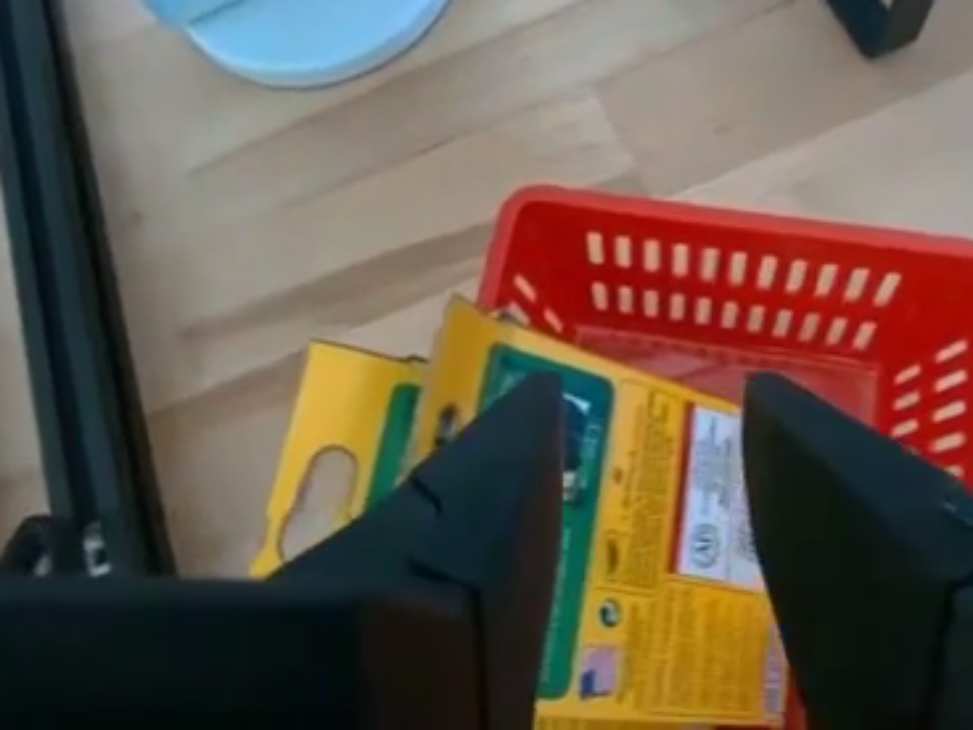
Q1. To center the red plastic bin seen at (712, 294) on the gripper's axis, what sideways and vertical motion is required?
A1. Right: 26 mm / down: 28 mm.

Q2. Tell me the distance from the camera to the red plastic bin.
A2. 221 mm.

